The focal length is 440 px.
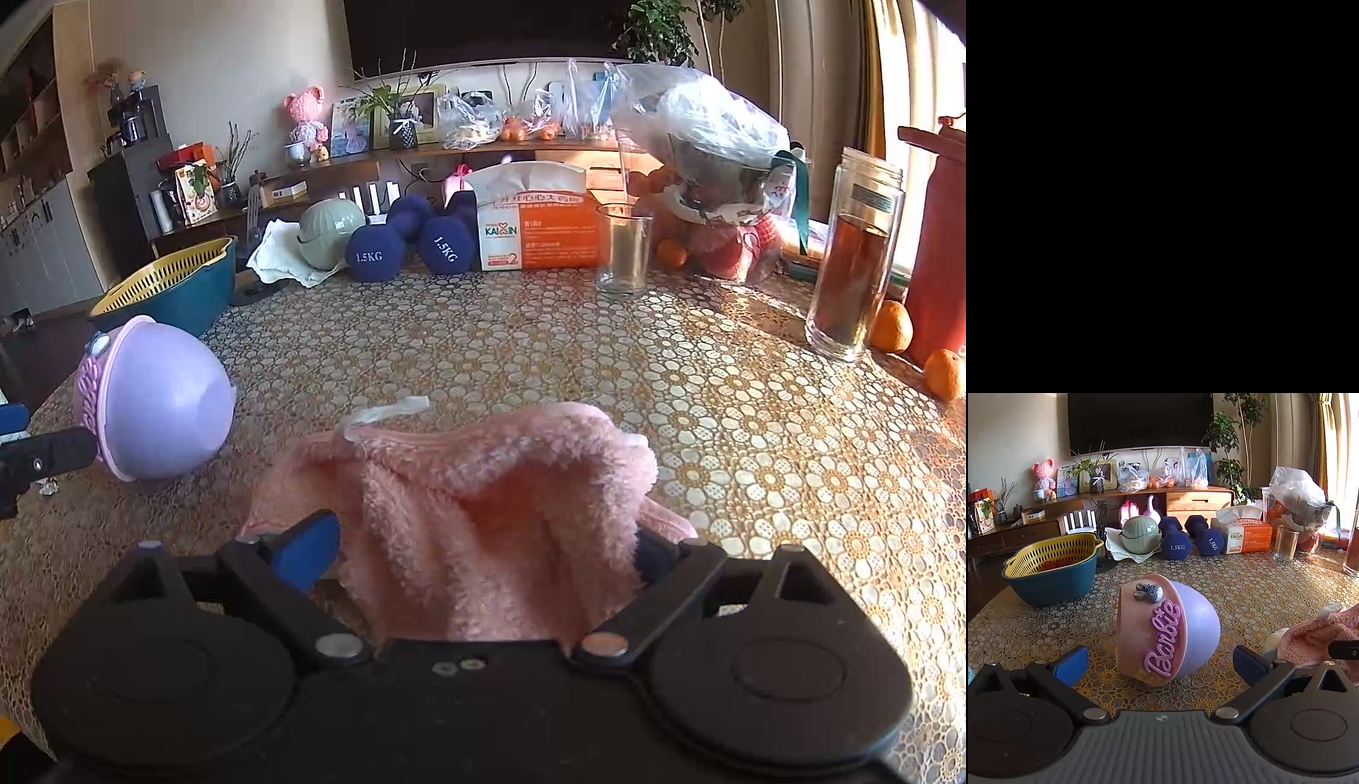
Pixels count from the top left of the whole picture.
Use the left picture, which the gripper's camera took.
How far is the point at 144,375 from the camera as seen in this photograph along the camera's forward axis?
0.642 ft

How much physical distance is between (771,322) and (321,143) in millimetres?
1950

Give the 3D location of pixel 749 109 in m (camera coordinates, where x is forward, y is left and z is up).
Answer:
(0.313, -0.279, 0.304)

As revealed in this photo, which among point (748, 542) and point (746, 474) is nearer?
point (748, 542)

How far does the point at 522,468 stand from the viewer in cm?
12.9

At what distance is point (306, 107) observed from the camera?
1.541 meters

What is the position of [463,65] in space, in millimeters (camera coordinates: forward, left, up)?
(1380, 42, 1354)

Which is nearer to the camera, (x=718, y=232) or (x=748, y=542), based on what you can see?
(x=748, y=542)

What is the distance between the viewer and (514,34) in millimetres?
1242

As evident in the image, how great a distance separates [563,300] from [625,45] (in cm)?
149.6

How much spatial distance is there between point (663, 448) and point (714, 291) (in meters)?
0.236

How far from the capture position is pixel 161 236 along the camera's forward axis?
1795 mm

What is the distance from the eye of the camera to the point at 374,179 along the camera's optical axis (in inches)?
64.25

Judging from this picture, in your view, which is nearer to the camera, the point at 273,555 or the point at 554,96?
the point at 273,555

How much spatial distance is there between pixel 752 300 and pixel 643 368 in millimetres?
185

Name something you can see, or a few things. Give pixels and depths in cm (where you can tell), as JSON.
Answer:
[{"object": "pink fluffy cloth", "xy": [483, 518]}, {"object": "bowl", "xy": [163, 405], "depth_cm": 20.2}, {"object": "tea jar", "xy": [854, 266]}]

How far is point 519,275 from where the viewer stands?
430mm

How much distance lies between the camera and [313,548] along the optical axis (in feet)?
0.351
